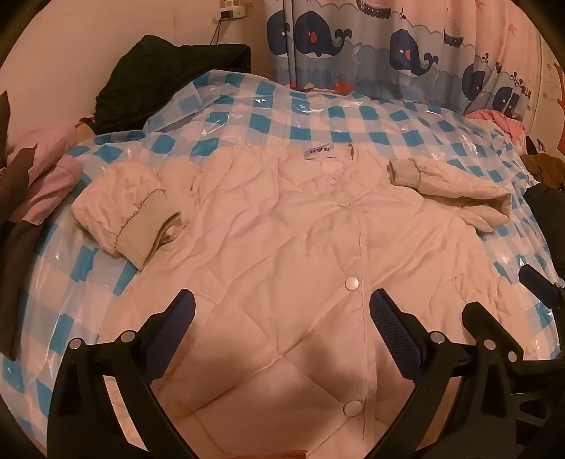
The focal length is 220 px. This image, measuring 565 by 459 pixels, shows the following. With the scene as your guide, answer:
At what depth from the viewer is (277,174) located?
0.380 m

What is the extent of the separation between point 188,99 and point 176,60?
0.627 feet

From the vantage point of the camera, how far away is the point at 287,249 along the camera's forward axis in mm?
245

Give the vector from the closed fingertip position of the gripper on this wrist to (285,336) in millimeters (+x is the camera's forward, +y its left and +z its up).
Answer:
(49, -4, -60)

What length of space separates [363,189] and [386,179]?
0.262 feet

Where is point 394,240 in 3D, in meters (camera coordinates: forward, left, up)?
(0.261, -0.151, -0.014)

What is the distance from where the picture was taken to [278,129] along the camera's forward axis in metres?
0.531

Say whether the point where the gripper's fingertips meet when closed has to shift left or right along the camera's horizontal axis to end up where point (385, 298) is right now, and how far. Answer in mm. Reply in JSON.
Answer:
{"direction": "right", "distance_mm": 50}

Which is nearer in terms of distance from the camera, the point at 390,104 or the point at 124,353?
the point at 124,353

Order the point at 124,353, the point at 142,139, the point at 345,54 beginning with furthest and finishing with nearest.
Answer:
1. the point at 345,54
2. the point at 142,139
3. the point at 124,353

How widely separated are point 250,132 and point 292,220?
12.91 inches

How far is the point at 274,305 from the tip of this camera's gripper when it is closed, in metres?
0.078

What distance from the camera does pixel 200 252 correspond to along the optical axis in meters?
0.246

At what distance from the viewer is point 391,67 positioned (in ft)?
2.097

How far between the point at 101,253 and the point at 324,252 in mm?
299

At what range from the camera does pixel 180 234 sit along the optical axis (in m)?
0.282

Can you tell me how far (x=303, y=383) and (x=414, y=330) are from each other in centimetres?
11.8

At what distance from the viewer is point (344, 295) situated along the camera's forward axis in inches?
8.20

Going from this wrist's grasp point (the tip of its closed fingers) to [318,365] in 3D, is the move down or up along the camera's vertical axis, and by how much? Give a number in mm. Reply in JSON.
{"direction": "down", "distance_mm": 78}

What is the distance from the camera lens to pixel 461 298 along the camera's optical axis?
0.187 meters

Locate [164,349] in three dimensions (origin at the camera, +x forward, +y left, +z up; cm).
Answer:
(7.0, 4.8, -4.8)

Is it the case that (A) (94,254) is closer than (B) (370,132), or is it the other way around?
(A) (94,254)

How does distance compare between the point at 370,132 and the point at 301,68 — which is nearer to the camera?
the point at 370,132

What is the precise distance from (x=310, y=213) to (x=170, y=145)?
0.370 metres

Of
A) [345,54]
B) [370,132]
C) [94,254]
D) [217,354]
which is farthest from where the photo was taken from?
[345,54]

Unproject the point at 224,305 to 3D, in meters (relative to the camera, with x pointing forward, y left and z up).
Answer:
(0.196, 0.053, -0.072)

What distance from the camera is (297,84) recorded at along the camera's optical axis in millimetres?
778
